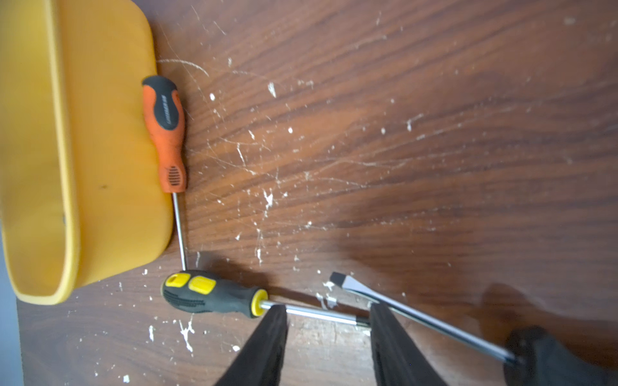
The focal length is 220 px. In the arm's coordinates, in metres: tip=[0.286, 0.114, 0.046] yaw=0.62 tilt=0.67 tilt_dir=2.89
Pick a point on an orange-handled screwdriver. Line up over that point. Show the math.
Orange-handled screwdriver: pixel (164, 113)
Spot straight below the gripper: (345, 290)
Gap right in the image ≈ -0.134 m
Gap up in the image ≈ 0.109 m
Image right, in the arm's axes = (cos(yaw), sin(yaw)) = (cos(0.62), sin(0.62)) = (0.814, 0.581)
Image up, in the arm's axes = (-sin(yaw), cos(yaw)) = (-0.581, 0.814)
Move = gap right × image right + gap up × image up = -0.134 × (0.814, 0.581) + 0.109 × (-0.581, 0.814) = (-0.172, 0.011) m
New position = tip + move = (0.286, 0.114) + (-0.172, 0.011) = (0.114, 0.125) m
Distance to move = √((-0.172)² + 0.011²) = 0.172 m
Lined up before the move (within 0.02 m)? 0.172 ≥ 0.02, so no
